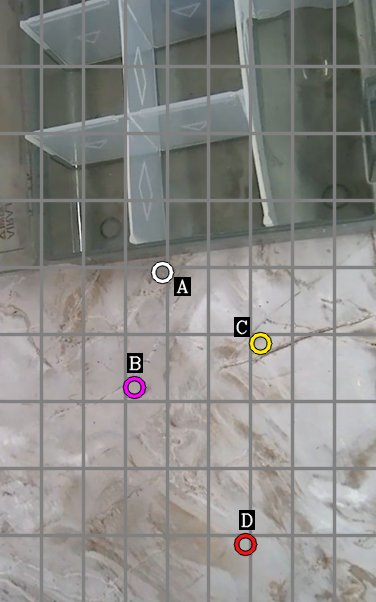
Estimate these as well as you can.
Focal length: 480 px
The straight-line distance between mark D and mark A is 181 millimeters.
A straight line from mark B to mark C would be 86 millimeters long.
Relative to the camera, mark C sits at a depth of 303 millimeters.
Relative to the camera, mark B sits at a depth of 325 millimeters.
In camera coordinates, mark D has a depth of 299 millimeters.
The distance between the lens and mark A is 324 millimeters.
